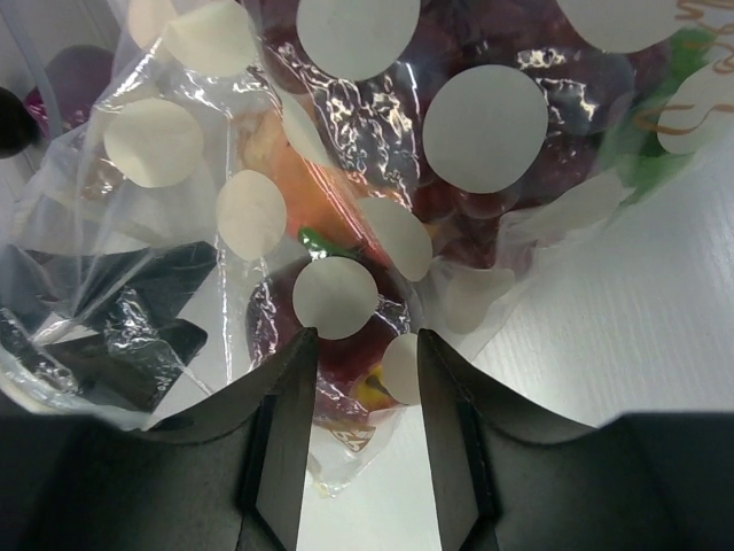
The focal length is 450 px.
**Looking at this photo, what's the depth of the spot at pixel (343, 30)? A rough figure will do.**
approximately 11 cm

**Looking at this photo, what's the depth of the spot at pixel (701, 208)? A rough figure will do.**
approximately 16 cm

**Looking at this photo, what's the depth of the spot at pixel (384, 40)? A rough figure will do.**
approximately 11 cm

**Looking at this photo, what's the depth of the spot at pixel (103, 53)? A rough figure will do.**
approximately 29 cm

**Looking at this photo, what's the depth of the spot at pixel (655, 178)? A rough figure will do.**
approximately 13 cm

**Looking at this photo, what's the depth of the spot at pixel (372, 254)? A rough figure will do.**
approximately 15 cm

